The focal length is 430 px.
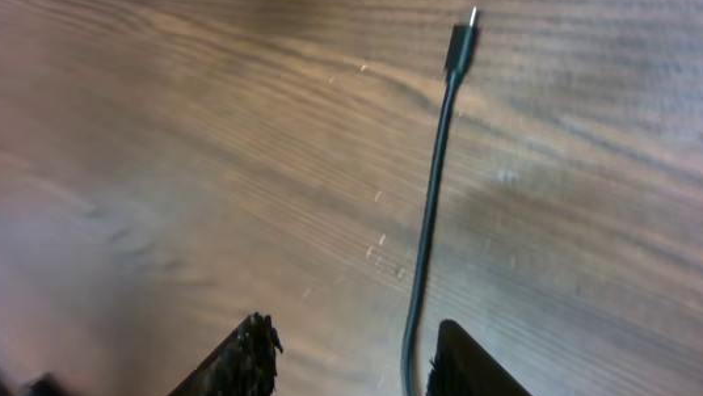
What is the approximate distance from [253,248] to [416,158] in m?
0.12

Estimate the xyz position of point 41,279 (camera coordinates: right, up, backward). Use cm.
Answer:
(-29.3, -7.7, -40.7)

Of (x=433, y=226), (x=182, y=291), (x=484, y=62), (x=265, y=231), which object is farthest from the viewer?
(x=182, y=291)

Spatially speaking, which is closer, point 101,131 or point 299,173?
point 299,173

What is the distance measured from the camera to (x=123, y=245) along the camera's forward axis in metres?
0.33

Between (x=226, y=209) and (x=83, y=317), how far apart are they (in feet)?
0.70

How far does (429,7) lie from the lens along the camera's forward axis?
190 millimetres

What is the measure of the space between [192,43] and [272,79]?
6.8 cm

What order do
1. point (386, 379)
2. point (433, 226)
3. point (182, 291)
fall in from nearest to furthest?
point (433, 226), point (386, 379), point (182, 291)

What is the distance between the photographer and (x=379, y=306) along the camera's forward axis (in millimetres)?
227

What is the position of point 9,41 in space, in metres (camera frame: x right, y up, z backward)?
(-0.301, 0.138, -0.374)

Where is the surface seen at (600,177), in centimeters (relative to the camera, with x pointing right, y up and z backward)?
(10.0, 0.8, -16.8)

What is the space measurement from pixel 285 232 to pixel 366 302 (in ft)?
0.20

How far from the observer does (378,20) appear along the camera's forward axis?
20.3 cm

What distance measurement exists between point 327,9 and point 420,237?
0.412 ft

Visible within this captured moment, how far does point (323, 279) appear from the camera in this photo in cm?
24.3

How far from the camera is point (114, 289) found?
347mm

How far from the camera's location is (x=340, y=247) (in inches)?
9.20

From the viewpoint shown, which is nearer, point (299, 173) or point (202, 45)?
point (299, 173)

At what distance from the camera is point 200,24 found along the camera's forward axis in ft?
0.85

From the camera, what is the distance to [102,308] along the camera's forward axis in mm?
360

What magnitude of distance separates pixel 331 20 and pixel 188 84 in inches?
4.40

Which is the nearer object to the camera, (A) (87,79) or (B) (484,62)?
(B) (484,62)
